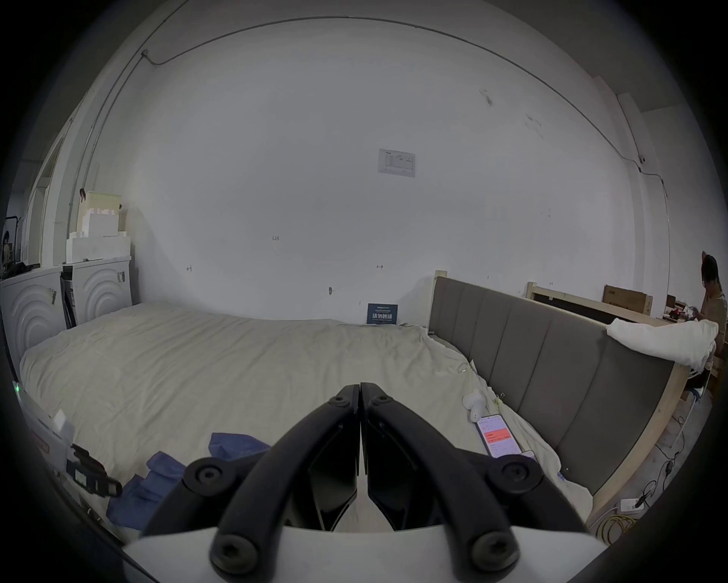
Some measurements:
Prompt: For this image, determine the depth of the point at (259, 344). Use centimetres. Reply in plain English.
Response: In camera coordinates, the point at (259, 344) has a depth of 78.6 cm.

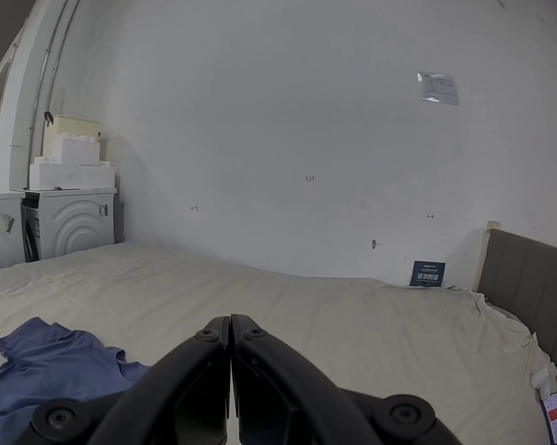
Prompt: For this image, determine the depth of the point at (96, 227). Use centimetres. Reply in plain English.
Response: In camera coordinates, the point at (96, 227) has a depth of 120.7 cm.

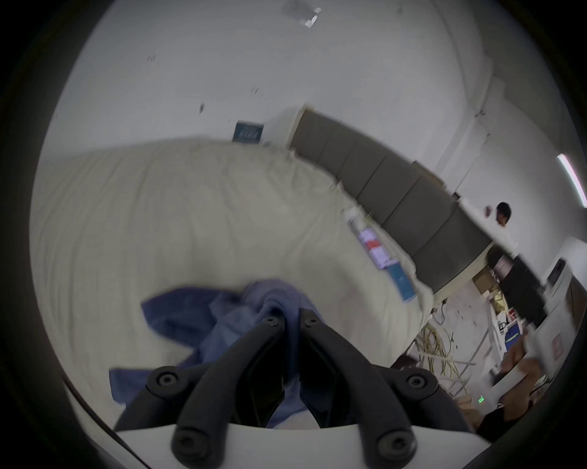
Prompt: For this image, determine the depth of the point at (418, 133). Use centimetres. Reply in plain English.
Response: In camera coordinates, the point at (418, 133) has a depth of 169.3 cm.

